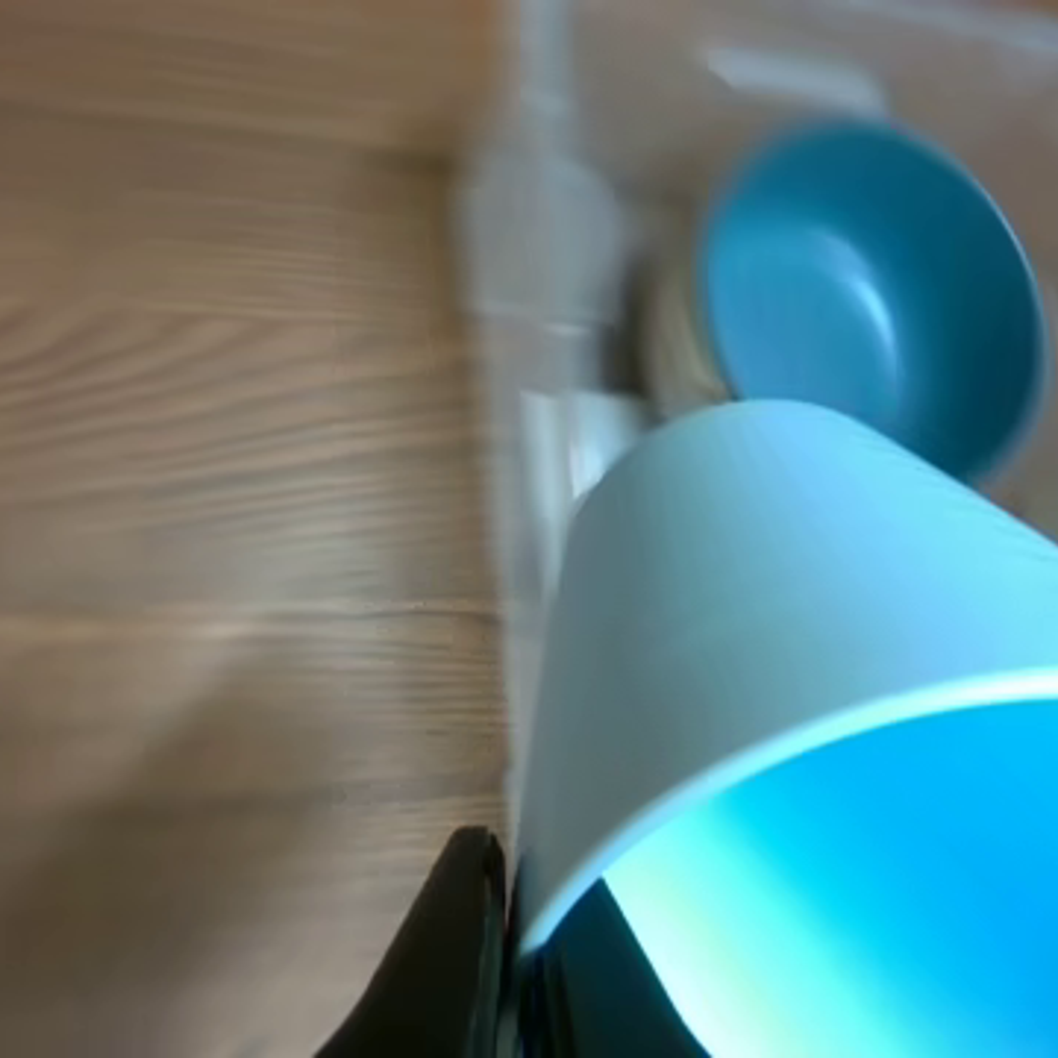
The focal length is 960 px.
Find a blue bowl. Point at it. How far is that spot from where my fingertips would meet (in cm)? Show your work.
Where the fingertips would meet: pixel (515, 870), depth ≈ 9.5 cm
Blue bowl: pixel (868, 312), depth ≈ 46.2 cm
Ahead = object depth - fingertip depth = 46.2 - 9.5 = 36.7 cm
Right of the fingertips ≈ 16.8 cm
Down from the fingertips ≈ -14.0 cm
Distance = sqrt(ahead^2 + right^2 + down^2) = sqrt(36.7^2 + 16.8^2 + (-14.0)^2) = 42.7 cm
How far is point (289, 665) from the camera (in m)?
0.381
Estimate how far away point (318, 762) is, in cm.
37.8
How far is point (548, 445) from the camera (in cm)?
43.6
